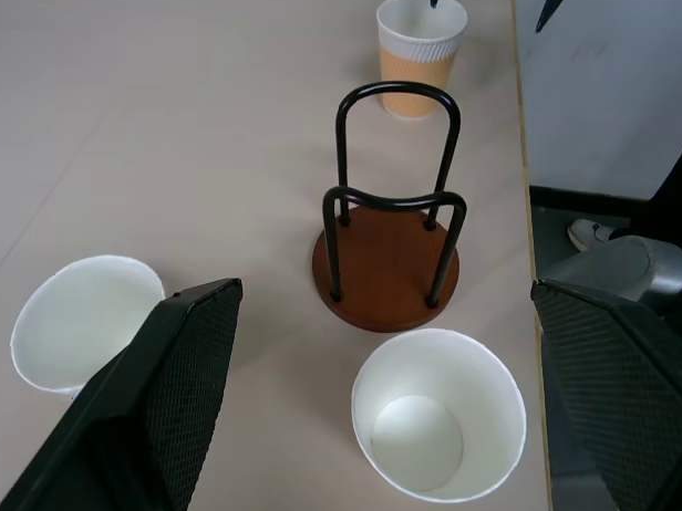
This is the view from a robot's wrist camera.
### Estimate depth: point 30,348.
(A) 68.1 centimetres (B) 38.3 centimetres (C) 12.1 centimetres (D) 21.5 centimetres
(D)

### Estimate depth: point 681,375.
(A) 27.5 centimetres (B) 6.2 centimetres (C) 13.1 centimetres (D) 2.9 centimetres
(B)

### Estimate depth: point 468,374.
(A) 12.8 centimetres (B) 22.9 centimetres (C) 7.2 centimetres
(B)

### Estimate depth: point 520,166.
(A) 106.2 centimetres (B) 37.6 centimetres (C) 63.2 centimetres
(B)

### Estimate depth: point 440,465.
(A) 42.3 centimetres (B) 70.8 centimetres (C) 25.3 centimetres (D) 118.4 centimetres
(C)

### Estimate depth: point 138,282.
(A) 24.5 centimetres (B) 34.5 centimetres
(A)

